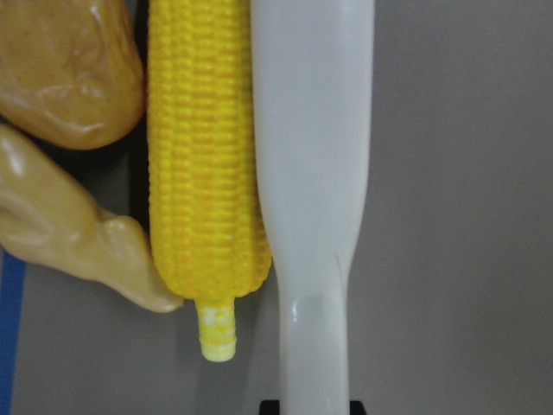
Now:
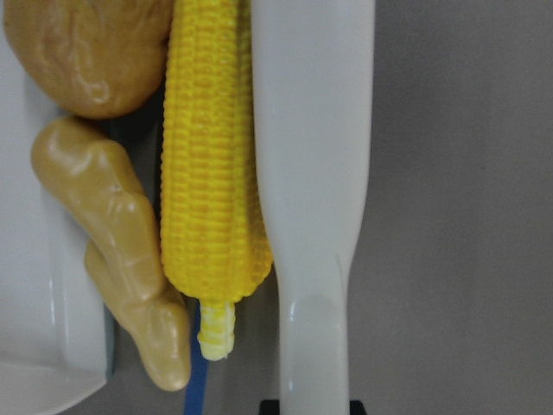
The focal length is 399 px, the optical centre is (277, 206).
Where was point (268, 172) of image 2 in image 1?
moved
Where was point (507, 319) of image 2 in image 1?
hidden
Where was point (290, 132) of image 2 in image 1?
moved
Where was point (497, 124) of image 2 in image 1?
hidden
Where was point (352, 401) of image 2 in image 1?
on the gripper
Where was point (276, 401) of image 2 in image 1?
on the gripper
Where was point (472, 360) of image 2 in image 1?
[255, 373]
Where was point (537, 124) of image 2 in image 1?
hidden
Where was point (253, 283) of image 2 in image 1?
moved
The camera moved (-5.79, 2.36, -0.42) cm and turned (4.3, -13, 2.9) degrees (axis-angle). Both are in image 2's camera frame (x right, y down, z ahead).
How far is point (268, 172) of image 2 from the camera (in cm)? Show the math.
Match in image 1: it moved, so can't triangulate
Depth by eye ≈ 12.7 cm
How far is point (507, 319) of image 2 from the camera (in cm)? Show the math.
Match in image 1: hidden, so can't triangulate
Depth by eye ≈ 19.6 cm
